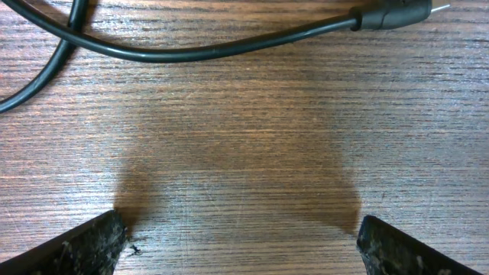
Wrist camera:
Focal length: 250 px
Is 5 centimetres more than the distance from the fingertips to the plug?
Nope
